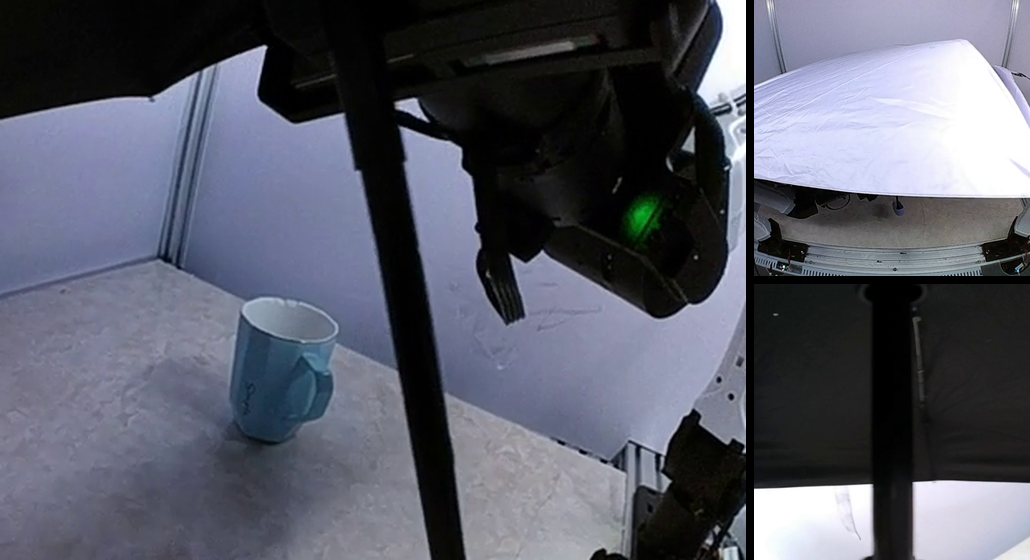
Prompt: Depth of the marbled table at (53,440) from the viewer? Give it in millimeters. Roughly is fine.
Response: Its depth is about 410 mm.

Prompt: In terms of depth, which comes first from the camera: the spot at pixel (68,111) or the spot at pixel (108,273)?
Response: The spot at pixel (68,111) is closer.

Prompt: Tell me the distance from the viewpoint to the light-blue cup at (282,372). Give it in millimeters. Roughly is fine.
Response: Roughly 459 mm.

Prompt: Between the marbled table at (53,440) and the light-blue cup at (282,372), what's the distance? Give it in millimeters. Roughly is fine.
Response: Straight line: 198 mm.

Prompt: How far is it from the spot at pixel (167,289) over to the spot at pixel (5,191)? Give it in millimeters. Roughly is fine.
Response: Roughly 252 mm.

Prompt: Check whether the distance from the camera to the spot at pixel (575,297) exceeds 1300 mm. True or false?
Response: false

